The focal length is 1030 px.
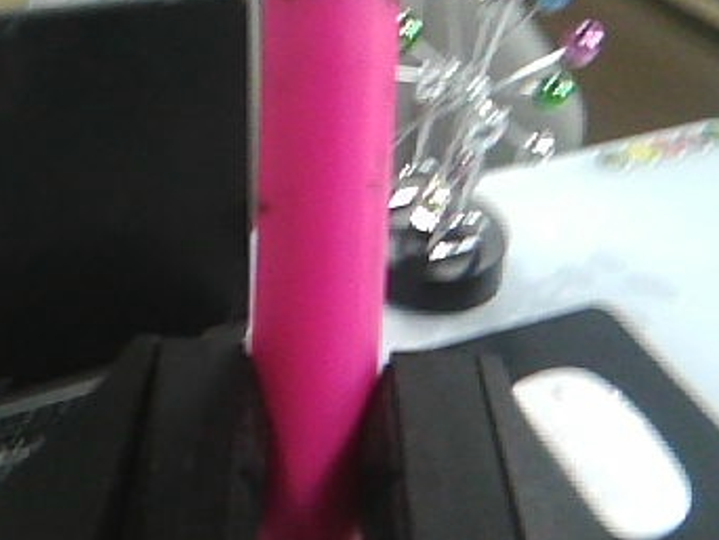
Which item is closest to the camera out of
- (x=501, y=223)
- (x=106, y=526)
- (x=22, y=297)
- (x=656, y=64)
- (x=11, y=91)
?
(x=106, y=526)

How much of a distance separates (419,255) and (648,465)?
0.611 feet

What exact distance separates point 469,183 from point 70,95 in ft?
0.835

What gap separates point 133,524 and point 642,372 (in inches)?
23.17

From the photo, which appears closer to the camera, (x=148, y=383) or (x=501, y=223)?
(x=148, y=383)

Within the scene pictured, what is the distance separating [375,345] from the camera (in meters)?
0.112

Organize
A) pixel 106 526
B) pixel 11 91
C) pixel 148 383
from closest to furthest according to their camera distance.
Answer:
pixel 106 526 < pixel 148 383 < pixel 11 91

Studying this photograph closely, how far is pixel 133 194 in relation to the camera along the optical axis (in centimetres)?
53.6

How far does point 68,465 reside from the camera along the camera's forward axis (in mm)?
88

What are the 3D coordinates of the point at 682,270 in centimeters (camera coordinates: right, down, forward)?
(22.3, -0.1, 72.8)

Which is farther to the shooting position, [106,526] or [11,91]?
[11,91]

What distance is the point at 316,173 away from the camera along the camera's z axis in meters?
0.103

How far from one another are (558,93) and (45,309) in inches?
13.52

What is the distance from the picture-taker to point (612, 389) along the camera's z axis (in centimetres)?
62.7

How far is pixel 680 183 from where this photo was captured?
31.89 inches

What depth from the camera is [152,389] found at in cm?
10.4

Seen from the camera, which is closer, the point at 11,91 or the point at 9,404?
the point at 11,91

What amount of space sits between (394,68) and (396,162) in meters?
0.581

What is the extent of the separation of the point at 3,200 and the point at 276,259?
0.432 m

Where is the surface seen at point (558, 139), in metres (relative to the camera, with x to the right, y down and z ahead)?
(0.164, -0.108, 0.853)

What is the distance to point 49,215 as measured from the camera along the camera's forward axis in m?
0.519

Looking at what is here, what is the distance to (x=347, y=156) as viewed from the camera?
103 millimetres

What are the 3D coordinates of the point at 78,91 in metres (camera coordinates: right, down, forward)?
(-0.137, -0.087, 0.494)
